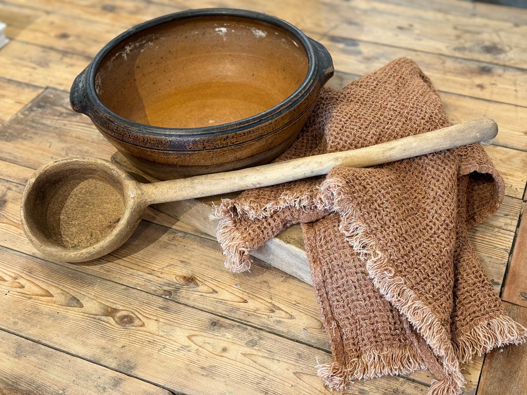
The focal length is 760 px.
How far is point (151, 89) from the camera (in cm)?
92.7
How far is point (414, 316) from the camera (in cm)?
71.7
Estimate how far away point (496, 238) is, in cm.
82.8
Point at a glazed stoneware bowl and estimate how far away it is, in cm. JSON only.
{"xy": [203, 90], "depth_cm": 94.5}
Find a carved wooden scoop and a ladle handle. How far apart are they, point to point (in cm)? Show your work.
Carved wooden scoop: at (121, 203), depth ≈ 83.7 cm
Ladle handle: at (320, 163), depth ≈ 78.3 cm
Difference across the image ≈ 21.9 cm
Depth difference = 83.7 - 78.3 = 5.4 cm
Distance = sqrt(difference across the image^2 + depth difference^2) = sqrt(21.9^2 + 5.4^2) = 22.6 cm
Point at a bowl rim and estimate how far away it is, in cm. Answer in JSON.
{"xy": [213, 128], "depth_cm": 74.4}
